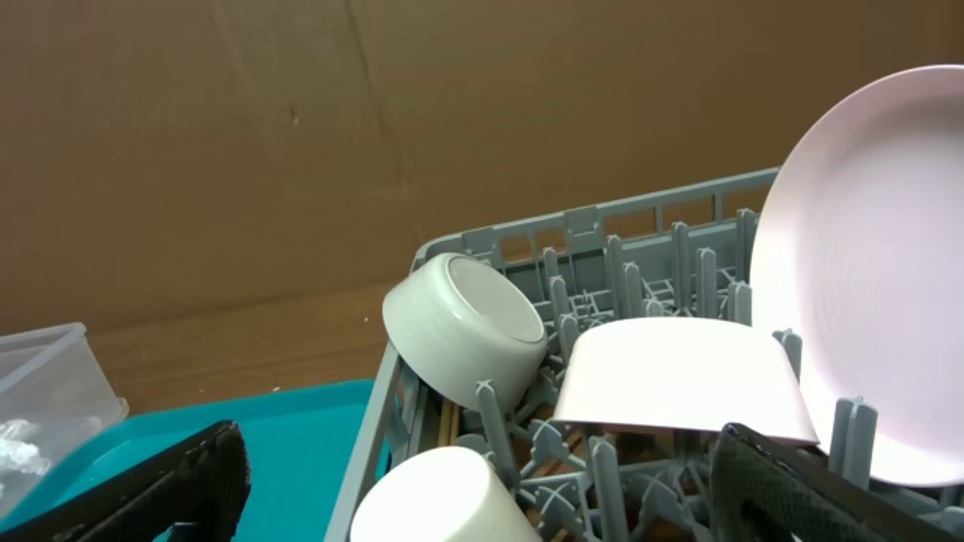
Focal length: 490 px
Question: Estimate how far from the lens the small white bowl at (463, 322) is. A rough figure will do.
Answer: About 288 millimeters.

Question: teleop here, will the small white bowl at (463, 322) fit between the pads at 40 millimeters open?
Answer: Nope.

